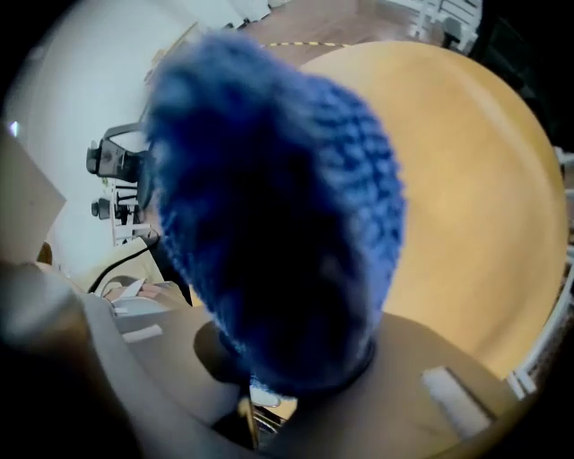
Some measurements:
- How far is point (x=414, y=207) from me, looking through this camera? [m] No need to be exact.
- 0.10 meters
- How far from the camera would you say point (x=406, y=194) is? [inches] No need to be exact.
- 4 inches
